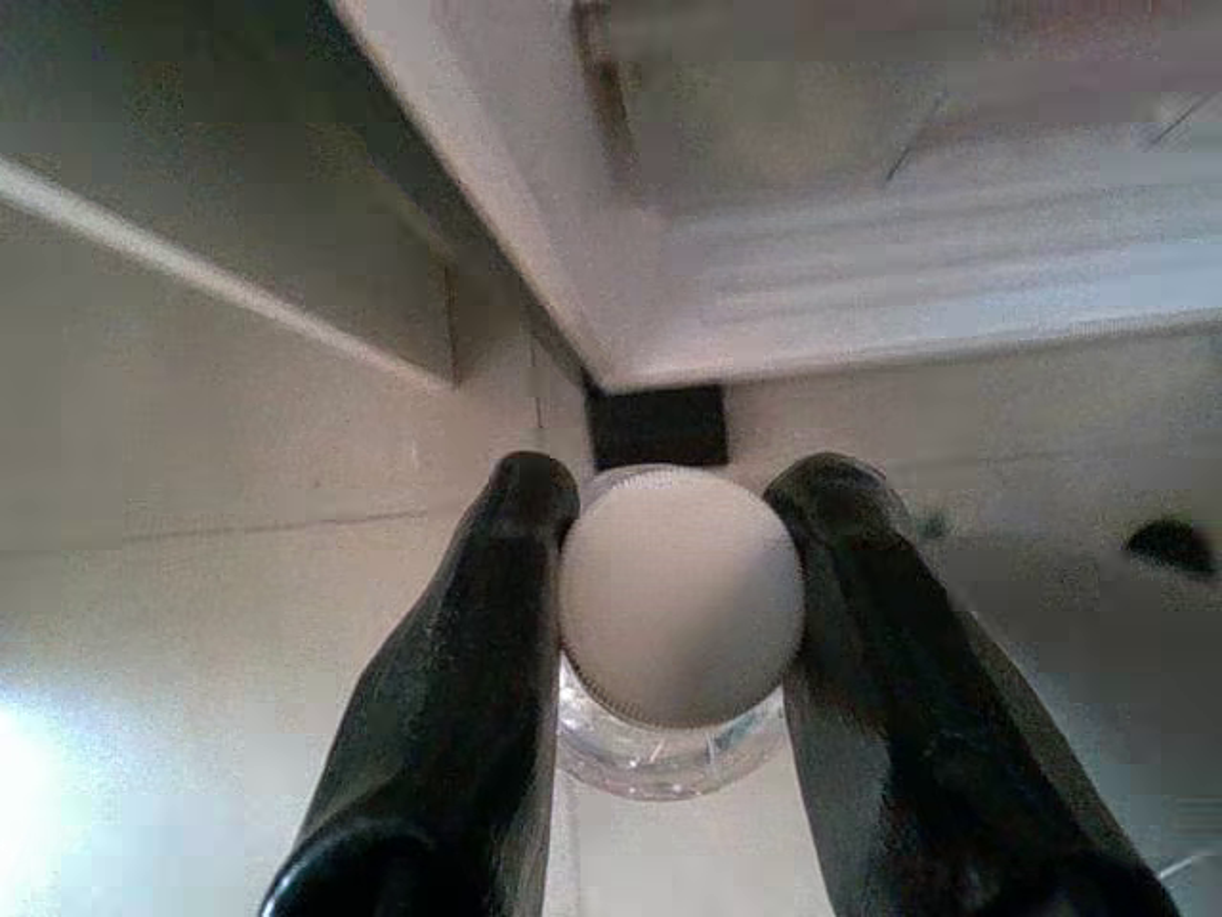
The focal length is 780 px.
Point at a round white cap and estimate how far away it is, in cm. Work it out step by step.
Location: (680, 572)
Opposite edges: (681, 469), (681, 726)
Span in the image = 726 - 469 = 257 px
Real span ≈ 2.8 cm
Depth = focal length · real span / span in the image = 780 · 2.8 / 257 = 8.5 cm
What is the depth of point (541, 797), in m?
0.07
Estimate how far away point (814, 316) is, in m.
0.58
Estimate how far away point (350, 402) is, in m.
0.70
